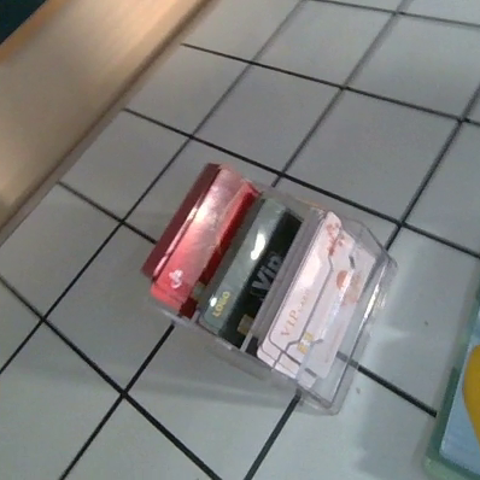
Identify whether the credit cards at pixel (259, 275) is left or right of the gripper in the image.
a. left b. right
b. right
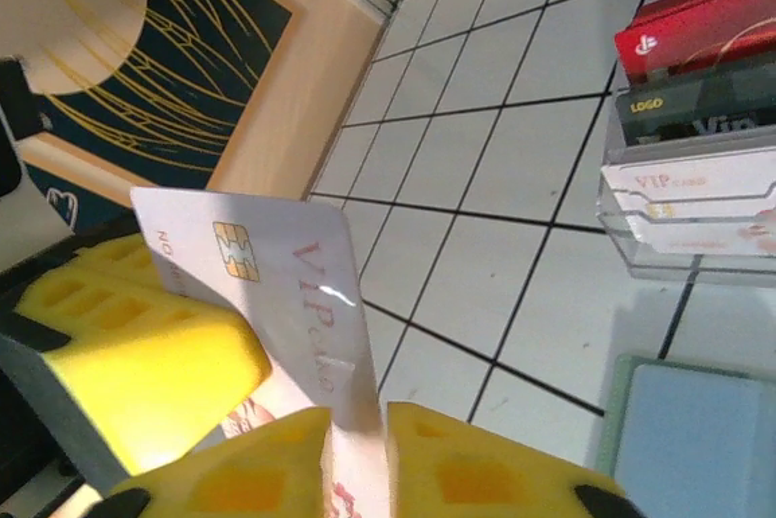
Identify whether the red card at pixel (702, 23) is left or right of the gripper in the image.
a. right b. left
a. right
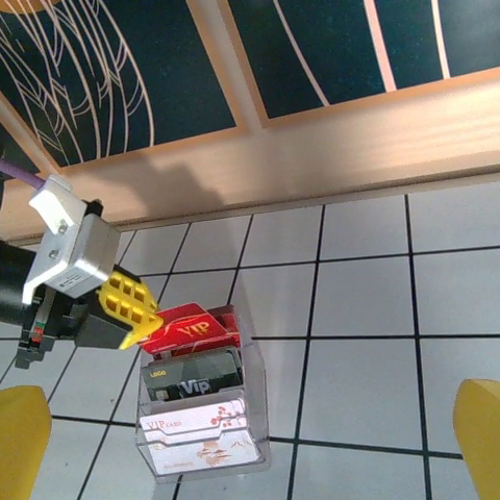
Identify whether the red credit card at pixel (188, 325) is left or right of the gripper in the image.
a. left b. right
a. left
